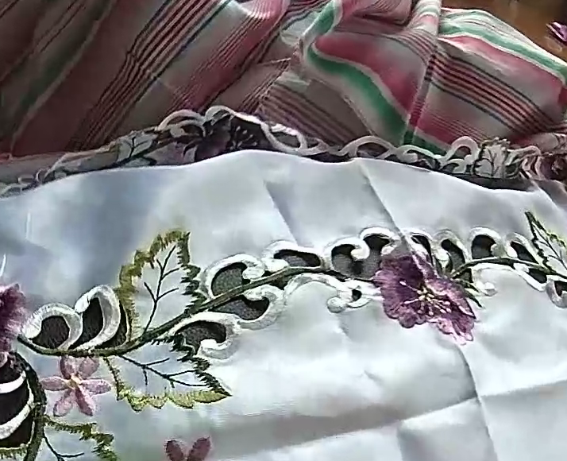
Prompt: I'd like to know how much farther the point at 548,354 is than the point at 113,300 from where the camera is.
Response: ~3.4 centimetres

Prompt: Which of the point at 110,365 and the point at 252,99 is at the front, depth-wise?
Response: The point at 110,365

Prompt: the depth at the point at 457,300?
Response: ~25.4 centimetres

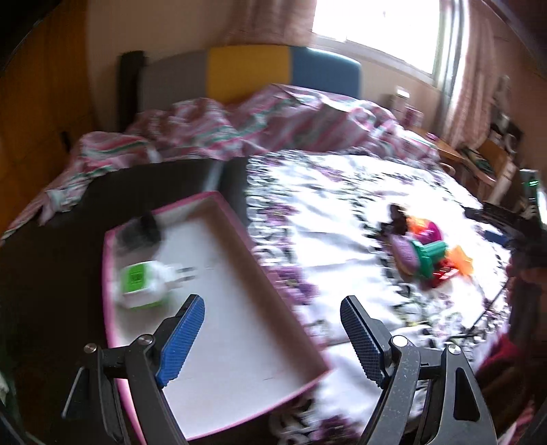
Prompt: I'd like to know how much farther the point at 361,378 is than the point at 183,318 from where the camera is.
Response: ~8.4 centimetres

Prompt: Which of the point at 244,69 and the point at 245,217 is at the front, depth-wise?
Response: The point at 245,217

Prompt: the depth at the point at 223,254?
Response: ~27.4 centimetres

